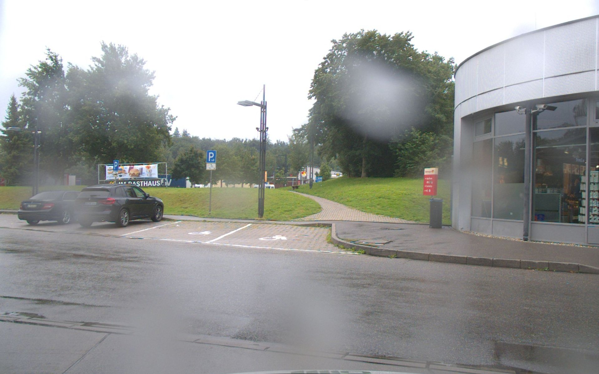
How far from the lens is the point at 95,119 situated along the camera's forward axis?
50.8 m

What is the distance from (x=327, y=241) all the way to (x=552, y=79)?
7249 millimetres

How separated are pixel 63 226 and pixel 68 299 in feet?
51.9

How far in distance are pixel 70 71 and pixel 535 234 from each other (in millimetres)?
46527

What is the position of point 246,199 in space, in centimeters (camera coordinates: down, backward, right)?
(81, -2810, -321)

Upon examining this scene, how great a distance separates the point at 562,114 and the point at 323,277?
1080cm

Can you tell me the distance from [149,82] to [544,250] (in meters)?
49.2

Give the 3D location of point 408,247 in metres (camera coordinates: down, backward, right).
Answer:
(1.41, -11.62, 2.40)

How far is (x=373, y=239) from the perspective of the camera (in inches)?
541

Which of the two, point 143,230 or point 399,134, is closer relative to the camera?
point 143,230

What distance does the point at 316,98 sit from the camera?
45.5m

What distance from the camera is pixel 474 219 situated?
1661cm

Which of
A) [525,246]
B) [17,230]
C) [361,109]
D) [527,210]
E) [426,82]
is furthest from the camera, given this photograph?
[361,109]

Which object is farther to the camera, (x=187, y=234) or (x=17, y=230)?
(x=17, y=230)

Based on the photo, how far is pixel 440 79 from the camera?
43.5 metres

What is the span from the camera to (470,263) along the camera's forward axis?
10265 mm

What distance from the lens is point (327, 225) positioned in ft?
62.0

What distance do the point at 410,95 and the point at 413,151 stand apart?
14.5 feet

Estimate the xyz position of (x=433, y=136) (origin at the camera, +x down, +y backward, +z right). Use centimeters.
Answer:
(-364, -4045, 1039)

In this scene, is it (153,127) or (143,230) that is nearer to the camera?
(143,230)

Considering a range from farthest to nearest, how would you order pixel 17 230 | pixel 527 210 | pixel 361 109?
pixel 361 109 > pixel 17 230 > pixel 527 210

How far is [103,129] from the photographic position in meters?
51.7

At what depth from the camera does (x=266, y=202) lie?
26.9 m
